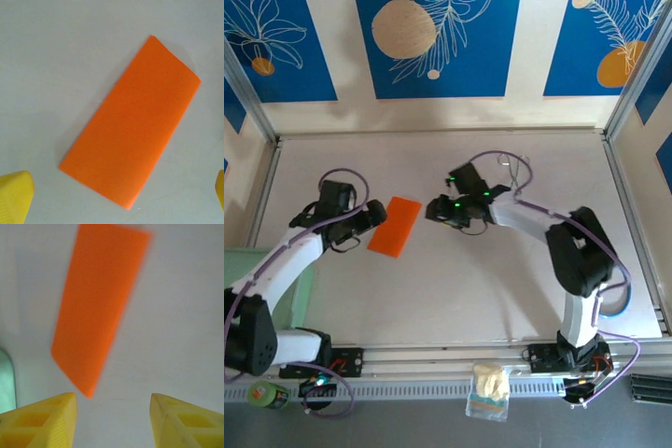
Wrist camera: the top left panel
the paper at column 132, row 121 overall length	198 millimetres
